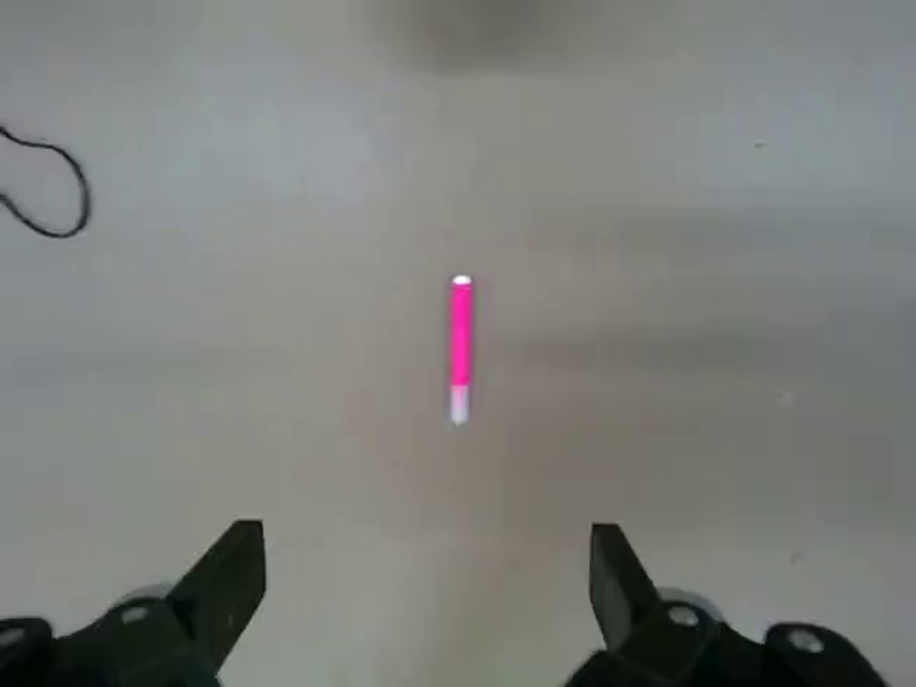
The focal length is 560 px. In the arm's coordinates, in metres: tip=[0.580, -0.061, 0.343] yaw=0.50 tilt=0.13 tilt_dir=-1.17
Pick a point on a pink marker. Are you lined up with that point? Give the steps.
Pink marker: at (463, 285)
Where the gripper would land: (462, 311)
Gap right in the image ≈ 0.000 m
Gap up in the image ≈ 0.023 m
Image right, in the arm's axes = (cos(yaw), sin(yaw)) = (cos(0.50), sin(0.50)) = (0.878, 0.479)
Image up, in the arm's axes = (-sin(yaw), cos(yaw)) = (-0.479, 0.878)
Move = gap right × image right + gap up × image up = 0.000 × (0.878, 0.479) + 0.023 × (-0.479, 0.878) = (-0.011, 0.020) m
Target = tip + move = (0.580, -0.061) + (-0.011, 0.020) = (0.569, -0.041) m
Length of the move = √((-0.011)² + 0.020²) = 0.023 m
Lined up (within 0.02 m)? 0.023 ≥ 0.02, so no
